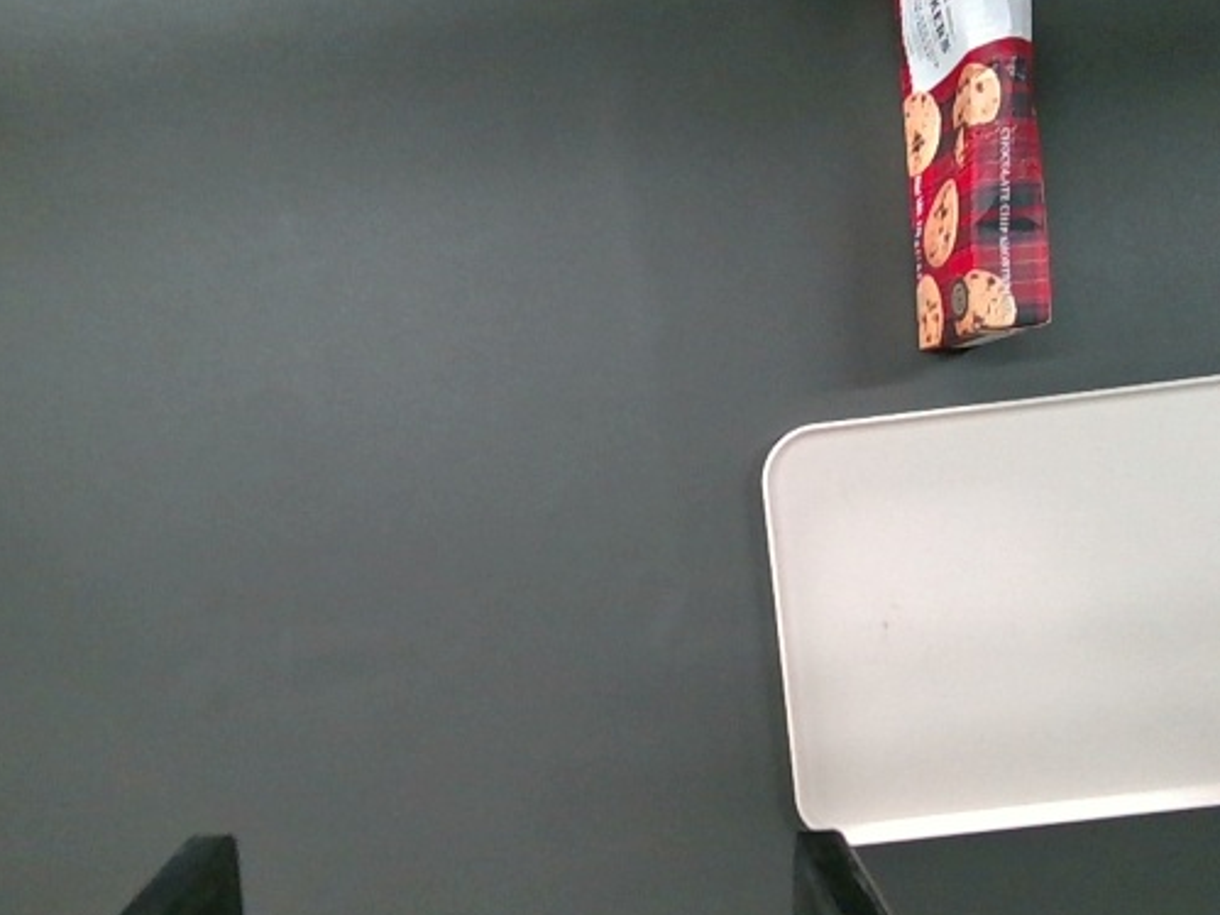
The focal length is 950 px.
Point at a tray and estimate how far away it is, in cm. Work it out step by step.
Position in the image: (1064, 605)
Edges: (1054, 398), (1100, 816)
Apparent size = sqrt((1100 - 1054)^2 + (816 - 398)^2) = 421 px
Physical size: about 26.2 cm
Depth = focal length * physical size / apparent size = 950 * 26.2 / 421 = 59.1 cm
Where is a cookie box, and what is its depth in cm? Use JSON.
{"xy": [971, 128], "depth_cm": 48.3}
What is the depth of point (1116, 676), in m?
0.583
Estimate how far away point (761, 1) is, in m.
0.556
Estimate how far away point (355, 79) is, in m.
0.567
